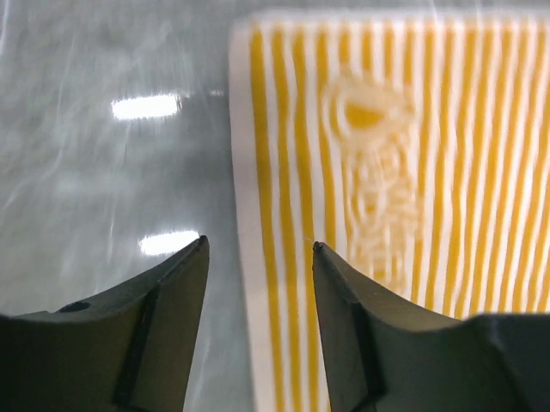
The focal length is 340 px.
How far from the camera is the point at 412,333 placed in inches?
1.68

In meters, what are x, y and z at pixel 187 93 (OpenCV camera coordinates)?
(-0.057, -0.076, 0.221)

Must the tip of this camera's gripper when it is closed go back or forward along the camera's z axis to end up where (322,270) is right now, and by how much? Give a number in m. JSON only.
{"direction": "back", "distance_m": 0.031}

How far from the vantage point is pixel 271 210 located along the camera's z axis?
9.95 inches

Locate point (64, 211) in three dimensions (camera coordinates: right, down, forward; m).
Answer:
(-0.142, 0.002, 0.225)

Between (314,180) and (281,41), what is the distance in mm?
99

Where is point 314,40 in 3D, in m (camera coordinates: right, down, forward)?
(0.028, -0.114, 0.228)

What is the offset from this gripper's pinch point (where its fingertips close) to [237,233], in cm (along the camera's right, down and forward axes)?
(-2.1, 0.2, 10.4)

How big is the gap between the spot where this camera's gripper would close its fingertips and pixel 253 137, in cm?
11.0

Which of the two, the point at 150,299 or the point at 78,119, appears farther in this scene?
the point at 78,119

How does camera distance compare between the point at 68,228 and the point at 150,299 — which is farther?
the point at 68,228

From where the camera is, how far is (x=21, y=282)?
0.762 ft

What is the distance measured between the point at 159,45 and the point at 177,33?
0.046 feet

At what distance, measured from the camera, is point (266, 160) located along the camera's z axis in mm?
241

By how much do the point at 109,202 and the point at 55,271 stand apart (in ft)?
0.211

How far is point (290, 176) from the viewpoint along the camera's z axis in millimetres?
248

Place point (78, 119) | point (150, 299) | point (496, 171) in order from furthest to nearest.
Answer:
point (496, 171), point (78, 119), point (150, 299)

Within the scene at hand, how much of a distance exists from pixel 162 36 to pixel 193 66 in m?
0.025

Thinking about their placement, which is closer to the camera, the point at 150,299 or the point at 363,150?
the point at 150,299

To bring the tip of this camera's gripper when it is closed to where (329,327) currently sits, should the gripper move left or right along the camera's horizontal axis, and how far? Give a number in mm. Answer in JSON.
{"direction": "right", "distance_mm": 23}

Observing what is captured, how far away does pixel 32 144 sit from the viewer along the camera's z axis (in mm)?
211

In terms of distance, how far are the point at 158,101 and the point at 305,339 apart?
22.1 cm

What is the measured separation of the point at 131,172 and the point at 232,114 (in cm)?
7.9

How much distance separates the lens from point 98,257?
0.780 ft

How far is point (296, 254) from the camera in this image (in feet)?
0.873

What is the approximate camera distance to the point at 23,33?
0.643 feet

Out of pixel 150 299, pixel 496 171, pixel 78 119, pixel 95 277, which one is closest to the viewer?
pixel 150 299
